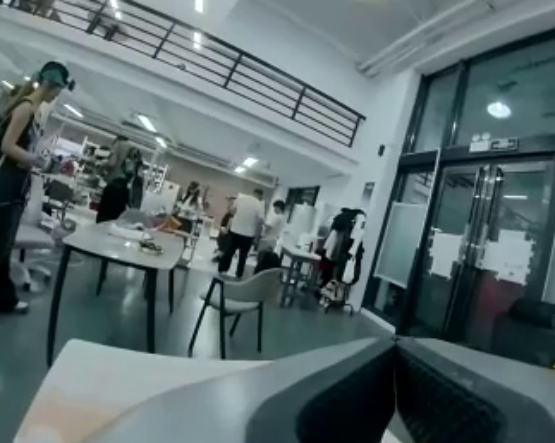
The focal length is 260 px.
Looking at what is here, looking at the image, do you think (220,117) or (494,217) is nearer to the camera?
(494,217)

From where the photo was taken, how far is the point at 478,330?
2.041 metres

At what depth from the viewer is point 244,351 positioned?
217.4 cm

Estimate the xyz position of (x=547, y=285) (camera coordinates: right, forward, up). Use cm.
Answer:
(232.9, 144.1, -65.0)

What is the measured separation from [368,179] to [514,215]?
2583 mm

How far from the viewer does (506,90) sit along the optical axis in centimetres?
226.6

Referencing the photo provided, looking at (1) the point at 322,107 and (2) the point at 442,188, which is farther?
(1) the point at 322,107

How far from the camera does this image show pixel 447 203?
282.7 centimetres

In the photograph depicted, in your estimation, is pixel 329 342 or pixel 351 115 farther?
pixel 351 115

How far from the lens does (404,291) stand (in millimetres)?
3210

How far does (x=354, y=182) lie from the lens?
15.243 ft

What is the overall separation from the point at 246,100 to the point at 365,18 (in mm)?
2937

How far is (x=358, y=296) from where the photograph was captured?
3908 mm

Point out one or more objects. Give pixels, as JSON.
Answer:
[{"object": "cloth", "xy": [66, 406]}]

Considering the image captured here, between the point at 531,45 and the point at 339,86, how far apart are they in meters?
3.547

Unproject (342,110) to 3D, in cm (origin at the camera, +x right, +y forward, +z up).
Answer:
(118.0, 485.5, 222.8)

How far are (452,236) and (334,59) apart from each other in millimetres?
4222

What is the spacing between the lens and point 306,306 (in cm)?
375.7
